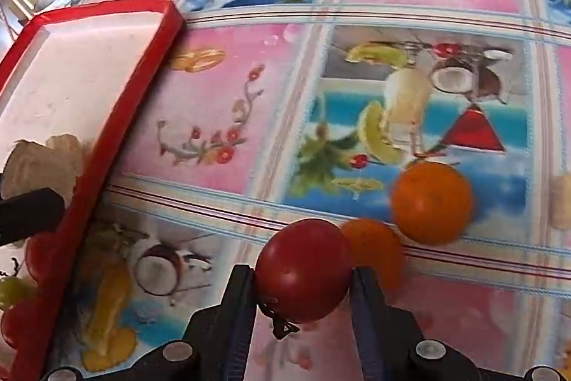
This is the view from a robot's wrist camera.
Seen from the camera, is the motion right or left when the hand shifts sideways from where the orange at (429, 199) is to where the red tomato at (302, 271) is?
left

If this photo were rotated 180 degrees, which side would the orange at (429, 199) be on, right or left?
left

